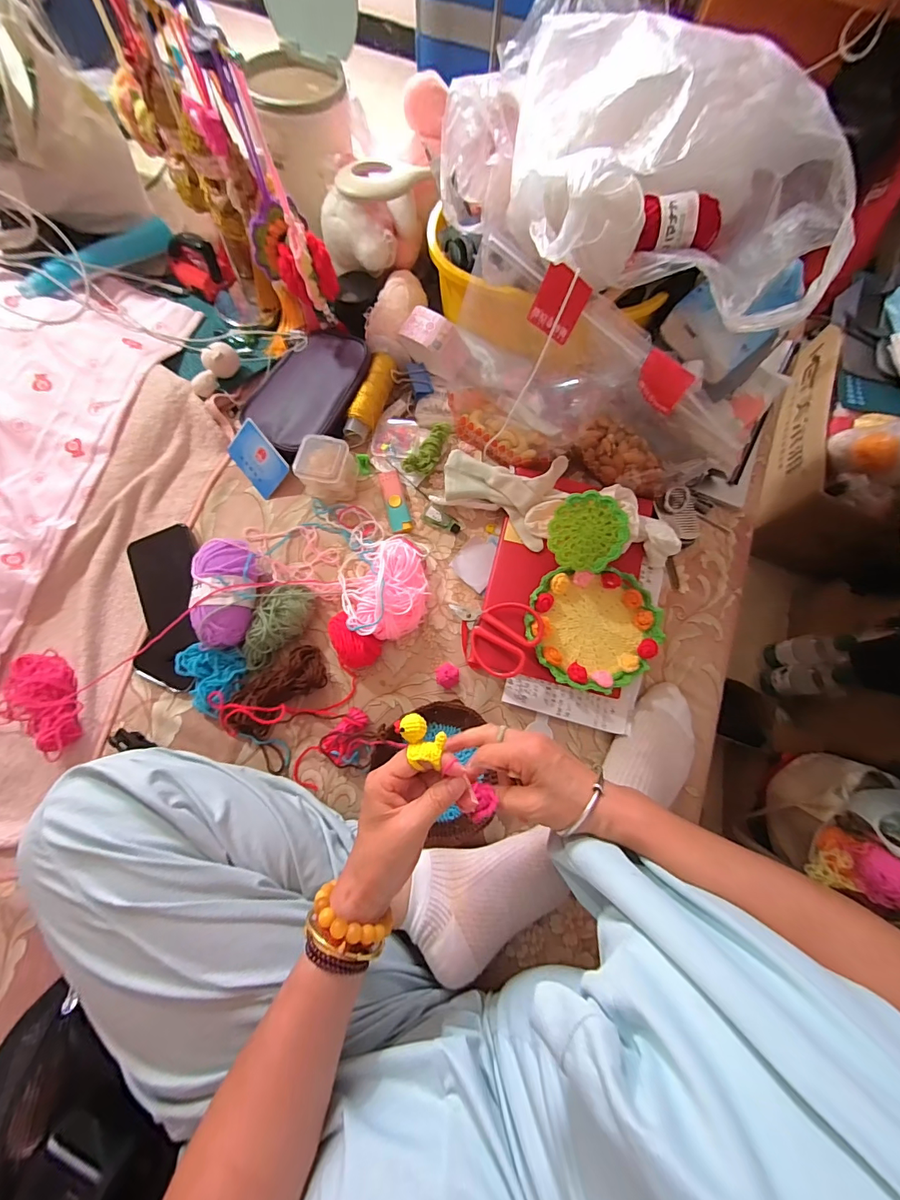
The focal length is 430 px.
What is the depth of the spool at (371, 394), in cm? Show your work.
Opposite edges: (390, 356), (350, 445)
Physical size: about 12.3 cm
Apparent size = sqrt((390 - 350)^2 + (445 - 356)^2) = 98 px
Distance = focal length * physical size / apparent size = 430 * 12.3 / 98 = 54.0 cm
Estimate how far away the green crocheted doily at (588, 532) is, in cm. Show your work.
Opposite edges: (547, 532), (631, 532)
Physical size: about 8.9 cm
Apparent size = 631 - 547 = 84 px
Distance = focal length * physical size / apparent size = 430 * 8.9 / 84 = 45.6 cm
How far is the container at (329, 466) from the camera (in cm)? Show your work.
Opposite edges: (328, 436), (328, 505)
Physical size: about 8.3 cm
Apparent size = 505 - 436 = 69 px
Distance = focal length * physical size / apparent size = 430 * 8.3 / 69 = 51.7 cm
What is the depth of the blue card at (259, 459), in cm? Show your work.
Opposite edges: (236, 433), (280, 486)
Physical size: about 8.6 cm
Apparent size = sqrt((280 - 236)^2 + (486 - 433)^2) = 69 px
Distance = focal length * physical size / apparent size = 430 * 8.6 / 69 = 53.6 cm
